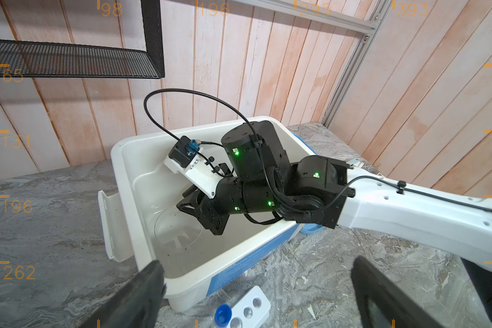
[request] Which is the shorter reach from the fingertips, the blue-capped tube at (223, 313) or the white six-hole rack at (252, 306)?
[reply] The blue-capped tube
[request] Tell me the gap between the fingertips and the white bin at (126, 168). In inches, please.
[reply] 10.5 inches
